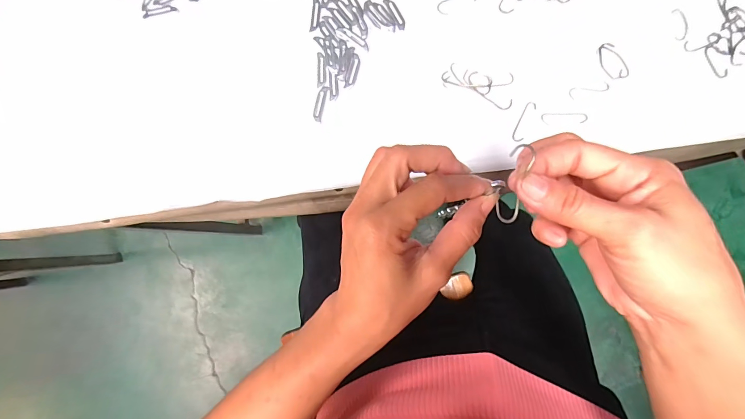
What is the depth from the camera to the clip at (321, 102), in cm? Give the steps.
Edge pixels: (324, 86), (316, 121)
Physical size parallel to the image plane ≈ 3.7 cm
Apparent size = √((324 - 316)² + (121 - 86)²) = 36 px
Focal length ≈ 340 px
Distance = focal length × physical size / apparent size = 340 × 3.7 / 36 = 34.9 cm
